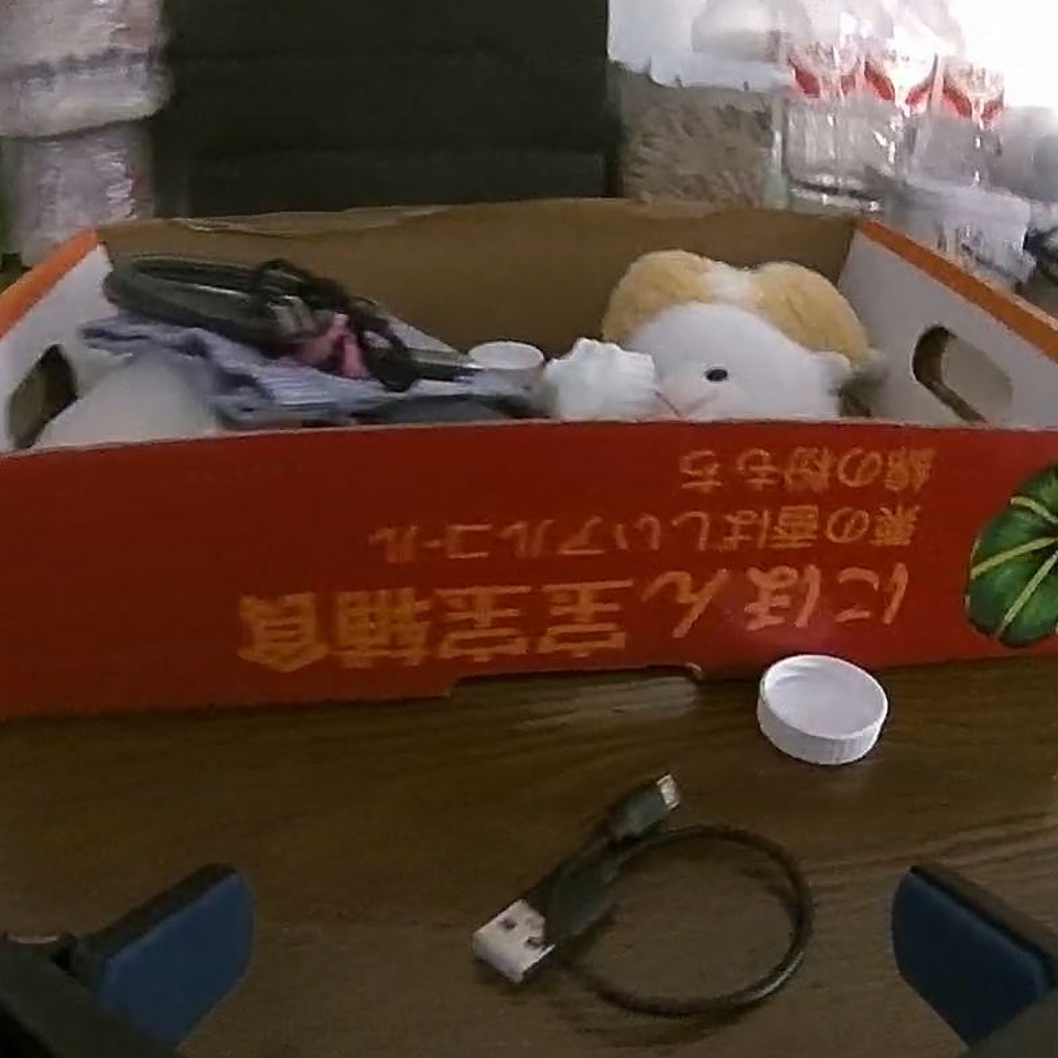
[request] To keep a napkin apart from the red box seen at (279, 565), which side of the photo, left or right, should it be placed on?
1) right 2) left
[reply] 1
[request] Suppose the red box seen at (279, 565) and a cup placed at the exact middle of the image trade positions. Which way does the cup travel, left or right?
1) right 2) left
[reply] 2
